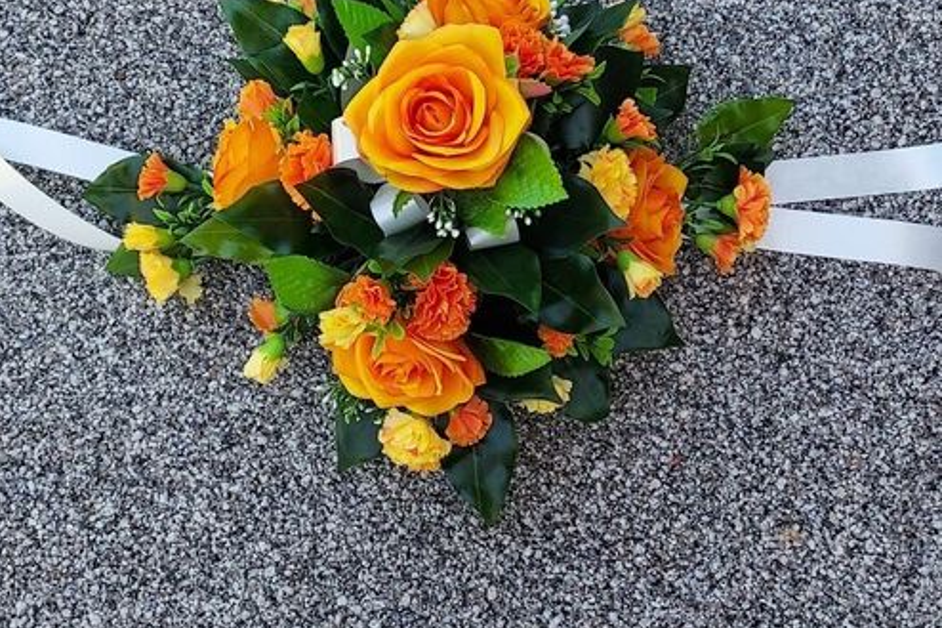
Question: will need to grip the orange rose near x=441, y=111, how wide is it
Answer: Approx. 8.2 centimetres

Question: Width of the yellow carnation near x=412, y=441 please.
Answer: Approx. 3.8 centimetres

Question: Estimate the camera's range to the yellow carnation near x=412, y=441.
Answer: Approx. 97.7 centimetres

